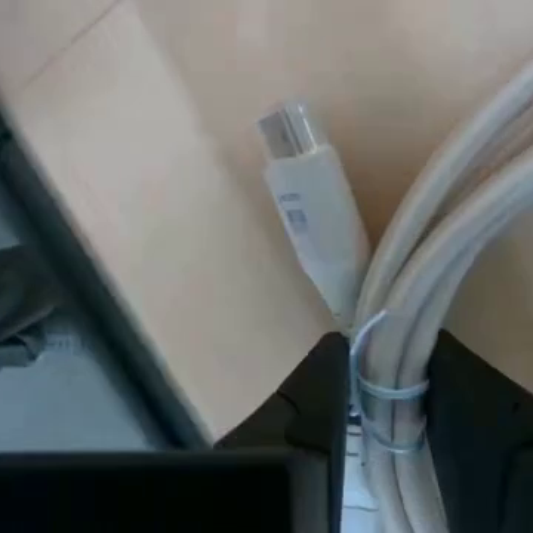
Give an estimate of the overall length of the white plug. Tell me briefly. -> Roughly 3.8 cm at its longest.
Any idea how wide the white plug is? Tell me briefly. -> I'd say 1.4 cm.
What's the z-distance of the white plug from the camera? Tell me briefly. -> The camera is 8.4 cm from the white plug.
